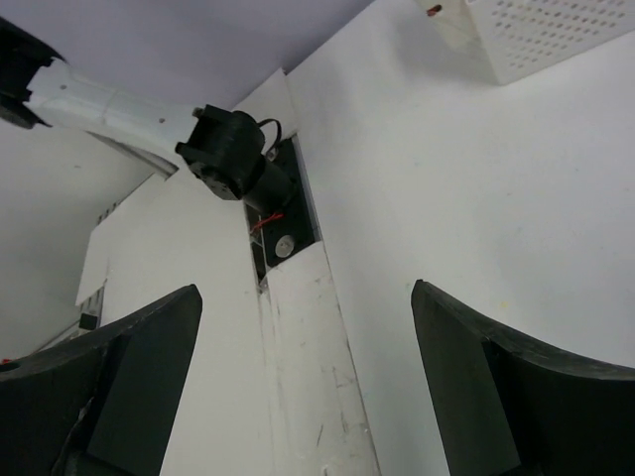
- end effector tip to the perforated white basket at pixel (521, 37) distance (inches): 13
